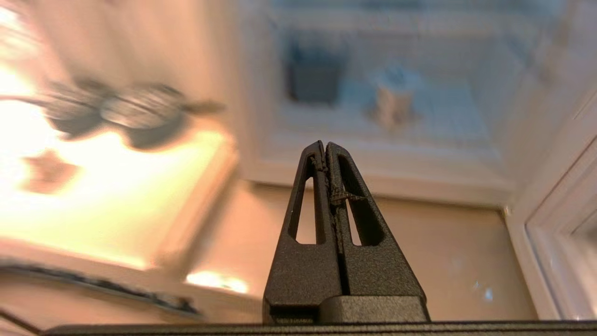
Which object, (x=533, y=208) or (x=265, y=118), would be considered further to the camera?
(x=265, y=118)

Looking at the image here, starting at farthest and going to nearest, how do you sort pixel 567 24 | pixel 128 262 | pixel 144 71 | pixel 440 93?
pixel 144 71
pixel 440 93
pixel 128 262
pixel 567 24

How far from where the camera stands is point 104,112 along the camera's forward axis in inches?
21.80

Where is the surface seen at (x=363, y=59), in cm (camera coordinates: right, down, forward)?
(10.2, -17.7, 49.3)

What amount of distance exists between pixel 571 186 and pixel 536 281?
9.5 cm

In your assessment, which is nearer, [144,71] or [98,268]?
[98,268]

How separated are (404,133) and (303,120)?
0.480ft

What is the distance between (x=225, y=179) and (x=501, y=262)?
35.8 centimetres

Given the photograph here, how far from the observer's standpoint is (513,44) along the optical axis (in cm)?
35.7

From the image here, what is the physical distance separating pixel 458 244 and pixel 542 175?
4.71 inches

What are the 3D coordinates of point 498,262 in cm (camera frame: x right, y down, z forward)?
(22.6, 10.7, 34.4)

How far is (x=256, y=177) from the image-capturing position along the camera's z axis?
420 millimetres

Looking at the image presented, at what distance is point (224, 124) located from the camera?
554 mm

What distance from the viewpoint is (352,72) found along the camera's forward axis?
51.3 cm

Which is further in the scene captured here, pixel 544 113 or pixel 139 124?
pixel 139 124

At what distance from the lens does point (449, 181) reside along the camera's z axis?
1.209 ft

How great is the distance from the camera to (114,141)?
53.7 cm

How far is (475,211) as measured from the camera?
392 mm

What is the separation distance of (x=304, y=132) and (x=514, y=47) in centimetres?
27.4

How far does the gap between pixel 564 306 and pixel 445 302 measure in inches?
3.84

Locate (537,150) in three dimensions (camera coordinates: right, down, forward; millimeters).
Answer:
(242, -18, 307)

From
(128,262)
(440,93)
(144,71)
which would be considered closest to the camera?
(128,262)

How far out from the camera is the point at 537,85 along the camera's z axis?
0.309 metres
